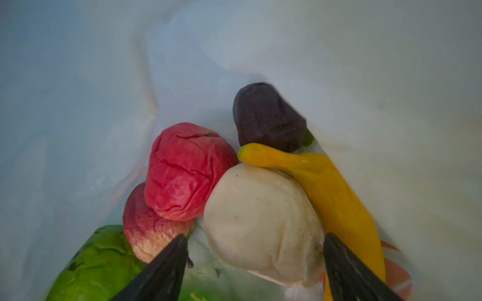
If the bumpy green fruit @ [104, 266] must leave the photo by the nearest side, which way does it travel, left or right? Left
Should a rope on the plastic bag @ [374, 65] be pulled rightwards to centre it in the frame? No
